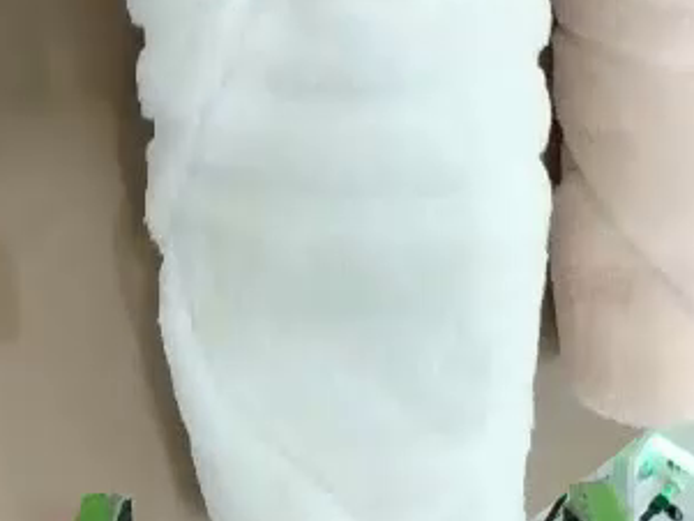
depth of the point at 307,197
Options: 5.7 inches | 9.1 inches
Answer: 5.7 inches
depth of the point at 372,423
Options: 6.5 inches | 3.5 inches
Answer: 6.5 inches
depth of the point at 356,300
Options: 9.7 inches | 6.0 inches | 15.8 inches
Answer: 6.0 inches
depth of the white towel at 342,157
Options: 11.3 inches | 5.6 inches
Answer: 5.6 inches
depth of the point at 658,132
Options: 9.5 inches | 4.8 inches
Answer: 9.5 inches
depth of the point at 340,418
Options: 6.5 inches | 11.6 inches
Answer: 6.5 inches
